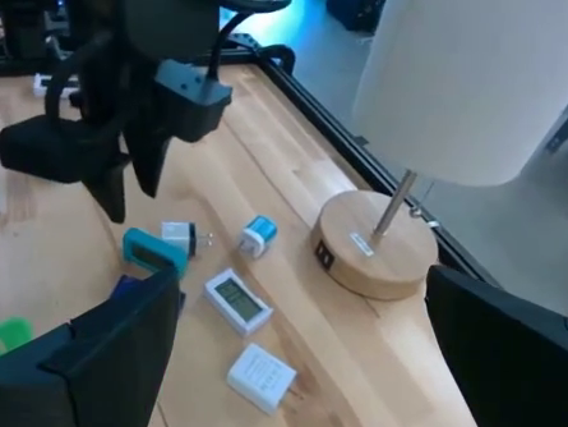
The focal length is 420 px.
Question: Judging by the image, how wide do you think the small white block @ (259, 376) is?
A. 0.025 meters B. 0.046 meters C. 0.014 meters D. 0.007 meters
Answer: B. 0.046 meters

